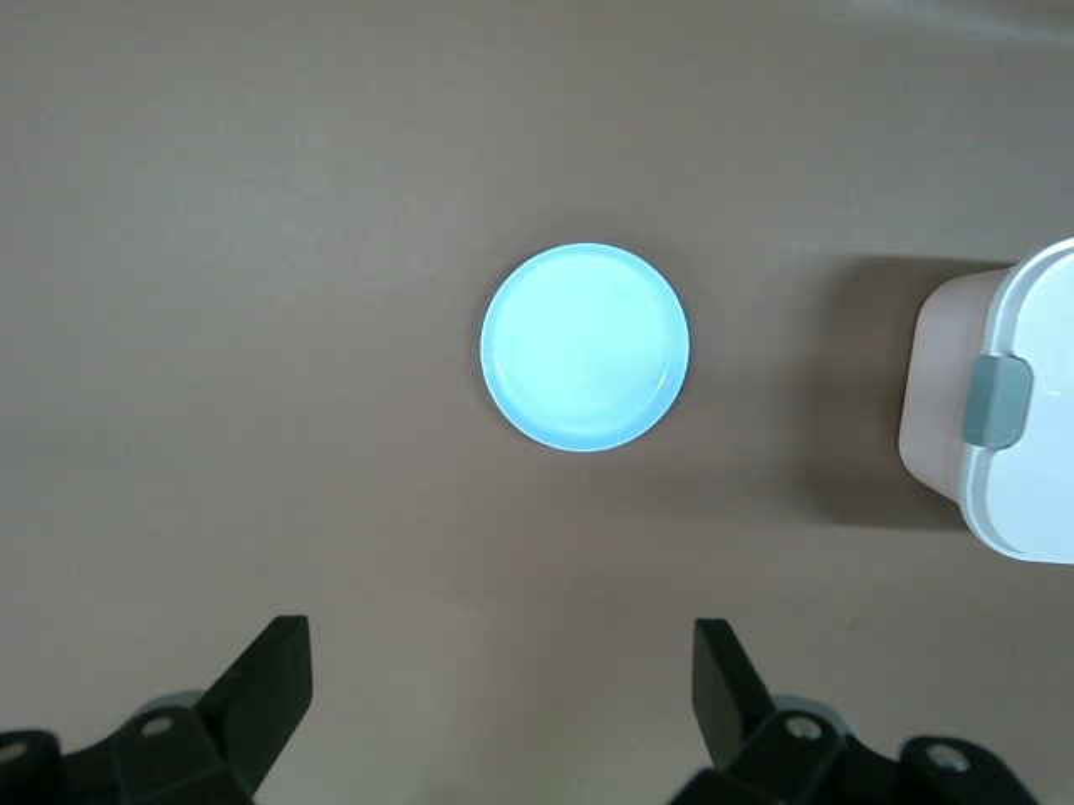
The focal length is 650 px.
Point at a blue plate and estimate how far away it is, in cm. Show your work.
Location: (583, 347)
Edge pixels: (480, 347), (690, 347)
Size in the image = 690 - 480 = 210 px
Real size ≈ 18.8 cm
Distance from the camera = focal length × real size / size in the image = 650 × 18.8 / 210 = 58.2 cm
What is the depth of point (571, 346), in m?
0.59
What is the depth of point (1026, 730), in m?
0.68
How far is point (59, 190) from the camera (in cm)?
56.6
